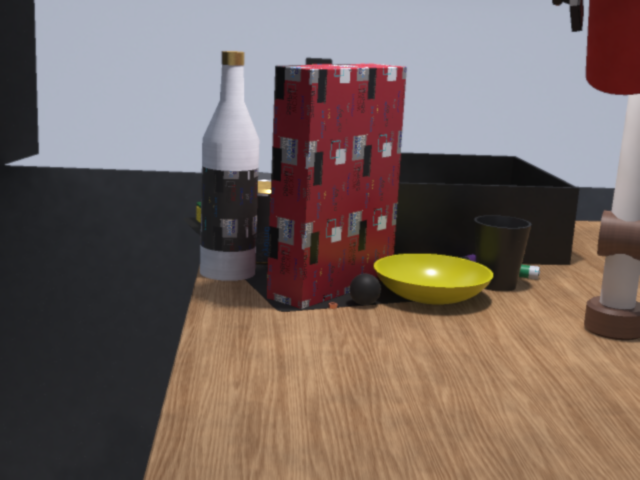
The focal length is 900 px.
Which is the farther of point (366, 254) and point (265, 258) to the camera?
point (265, 258)

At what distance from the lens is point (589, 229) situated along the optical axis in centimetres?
162.3

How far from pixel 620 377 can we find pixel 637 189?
0.747 feet

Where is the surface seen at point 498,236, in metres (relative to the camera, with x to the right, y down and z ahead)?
(0.238, -0.005, 1.197)

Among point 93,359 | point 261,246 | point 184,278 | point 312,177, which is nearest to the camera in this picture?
point 312,177

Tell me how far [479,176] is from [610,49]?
0.979m

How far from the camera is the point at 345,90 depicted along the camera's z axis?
43.02 inches

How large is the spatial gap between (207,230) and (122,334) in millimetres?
1861

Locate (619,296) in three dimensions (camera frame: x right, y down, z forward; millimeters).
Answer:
(353, 67, 1058)

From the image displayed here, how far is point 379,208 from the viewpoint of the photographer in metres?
1.199

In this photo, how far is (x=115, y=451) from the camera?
86.38 inches

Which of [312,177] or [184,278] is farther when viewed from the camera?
[184,278]

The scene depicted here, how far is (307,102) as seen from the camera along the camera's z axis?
1.050 m

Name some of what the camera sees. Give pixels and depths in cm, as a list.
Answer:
- bottle (229, 181): 117.8 cm
- bowl (432, 275): 123.9 cm

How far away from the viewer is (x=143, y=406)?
2446 mm

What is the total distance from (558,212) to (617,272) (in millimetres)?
308

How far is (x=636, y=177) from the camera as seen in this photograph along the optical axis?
1.036m

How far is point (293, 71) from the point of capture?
3.466ft
